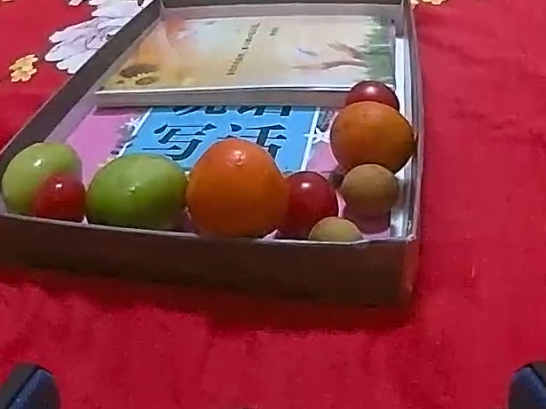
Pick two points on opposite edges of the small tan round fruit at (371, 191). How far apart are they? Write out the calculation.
Physical span ≈ 2.6 cm
Opposite edges: (344, 178), (395, 203)
Span in pixels = sqrt((395 - 344)^2 + (203 - 178)^2) = 57 px
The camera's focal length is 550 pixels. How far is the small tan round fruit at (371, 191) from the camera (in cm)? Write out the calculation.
Depth = focal length * physical span / span in pixels = 550 * 2.6 / 57 = 25.1 cm
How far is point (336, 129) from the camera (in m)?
0.270
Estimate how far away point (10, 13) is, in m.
0.552
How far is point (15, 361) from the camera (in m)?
0.213
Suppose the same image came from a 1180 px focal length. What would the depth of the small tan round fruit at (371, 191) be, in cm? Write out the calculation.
Depth = focal length * physical span / span in pixels = 1180 * 2.6 / 57 = 53.8 cm
